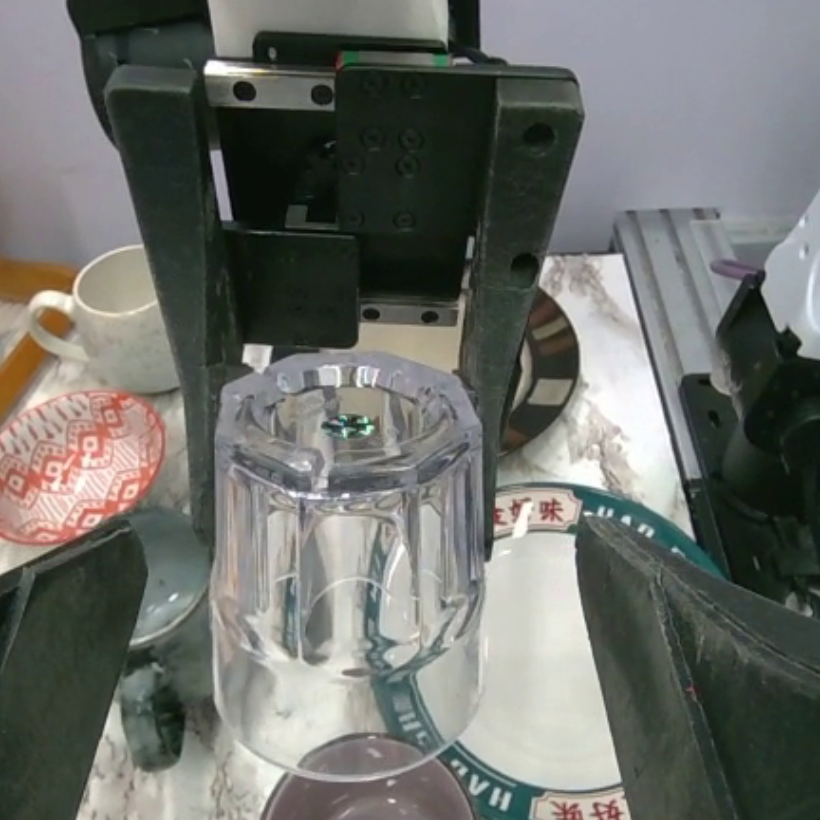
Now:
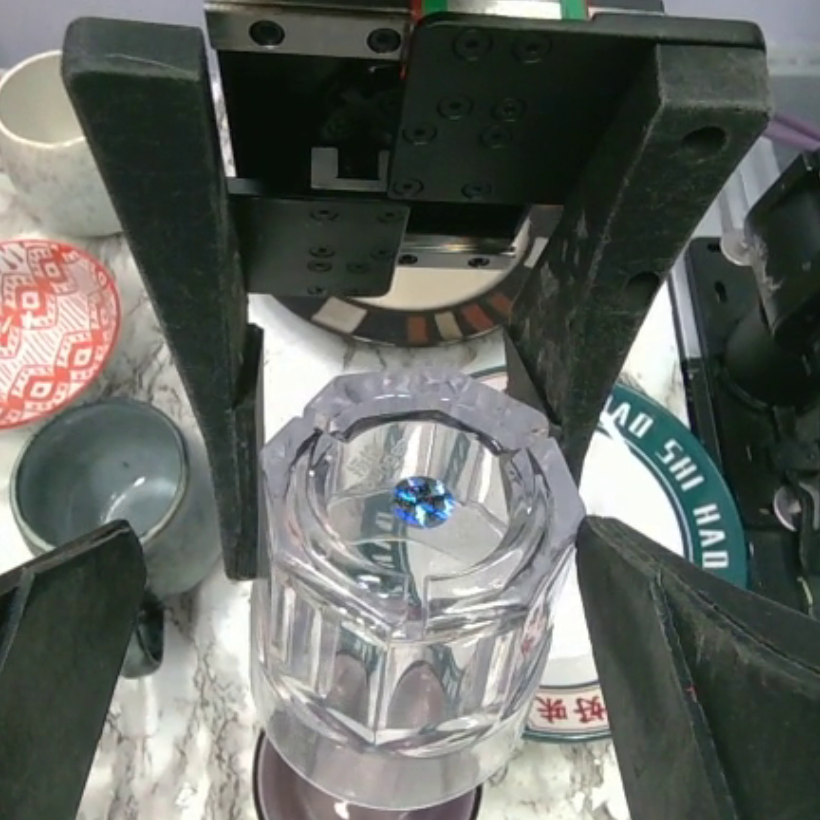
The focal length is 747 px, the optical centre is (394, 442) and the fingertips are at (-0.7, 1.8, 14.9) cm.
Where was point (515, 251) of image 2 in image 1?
[458, 307]
